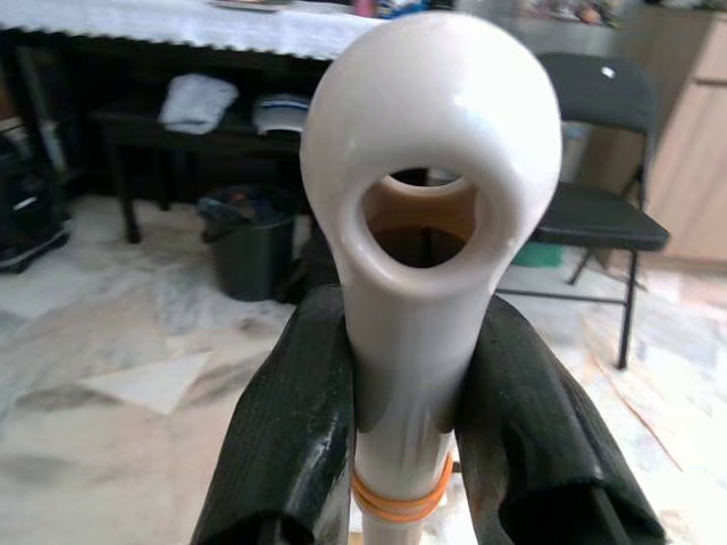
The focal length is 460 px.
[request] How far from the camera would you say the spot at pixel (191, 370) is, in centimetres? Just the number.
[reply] 103.4
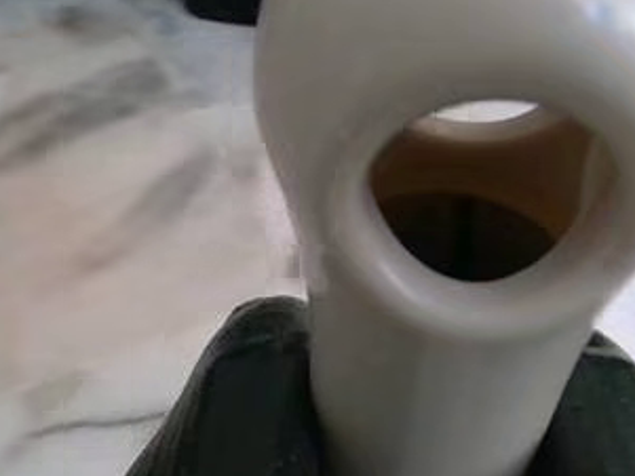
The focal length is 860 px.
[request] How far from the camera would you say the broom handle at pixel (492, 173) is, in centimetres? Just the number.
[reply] 6.3
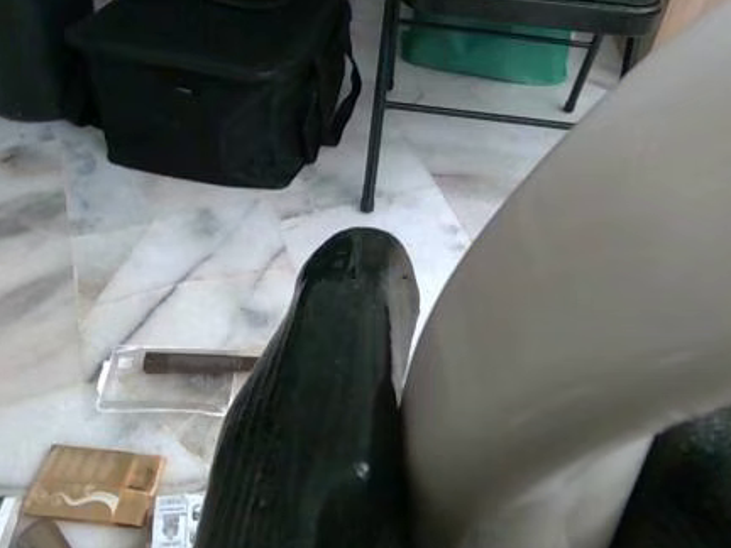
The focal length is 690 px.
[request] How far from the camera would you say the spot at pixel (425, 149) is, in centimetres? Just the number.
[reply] 122.2
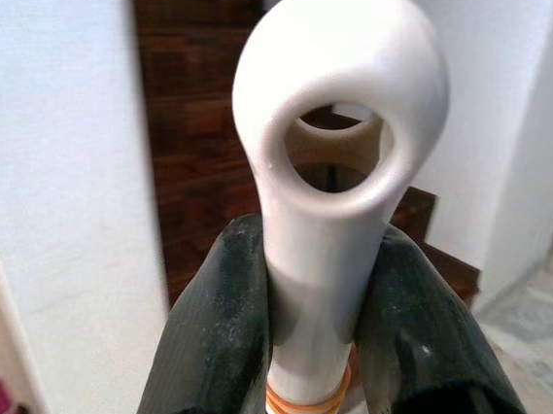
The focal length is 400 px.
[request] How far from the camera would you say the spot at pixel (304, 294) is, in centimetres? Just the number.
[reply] 7.0
